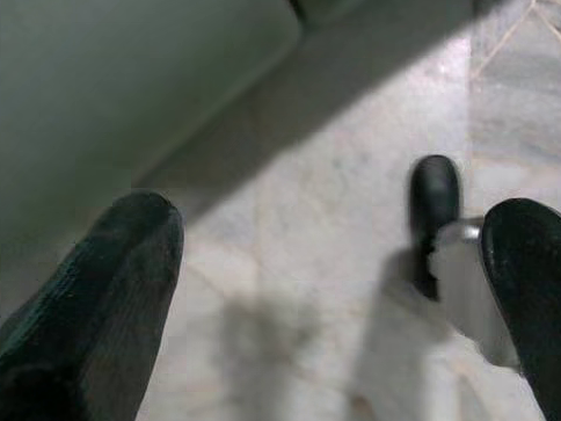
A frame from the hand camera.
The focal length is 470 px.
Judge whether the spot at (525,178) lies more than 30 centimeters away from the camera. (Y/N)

Y.

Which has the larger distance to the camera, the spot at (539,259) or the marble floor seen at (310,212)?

The marble floor seen at (310,212) lies farther out.

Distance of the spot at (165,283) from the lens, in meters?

Roughly 0.091 meters from the viewpoint.

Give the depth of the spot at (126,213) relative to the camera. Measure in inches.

3.4 inches, roughly.

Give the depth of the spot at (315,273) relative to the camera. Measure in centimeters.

Estimated at 67.8 centimeters.

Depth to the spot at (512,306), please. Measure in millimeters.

The depth is 88 millimeters.

